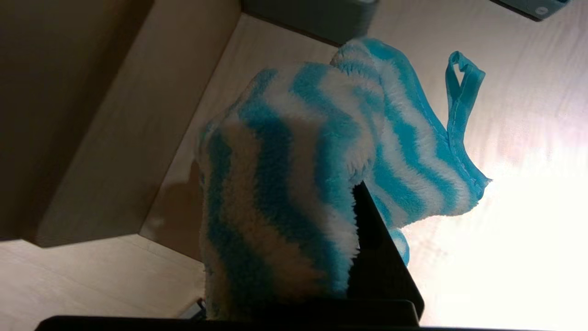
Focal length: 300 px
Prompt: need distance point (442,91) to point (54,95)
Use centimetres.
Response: 39.3 cm

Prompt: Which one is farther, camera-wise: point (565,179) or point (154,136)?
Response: point (565,179)

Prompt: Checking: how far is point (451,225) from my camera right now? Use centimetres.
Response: 35.2 cm

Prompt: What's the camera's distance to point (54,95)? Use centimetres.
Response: 19.7 cm

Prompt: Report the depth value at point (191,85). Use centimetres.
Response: 33.7 cm

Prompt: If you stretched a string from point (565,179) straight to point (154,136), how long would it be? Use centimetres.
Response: 48.3 cm

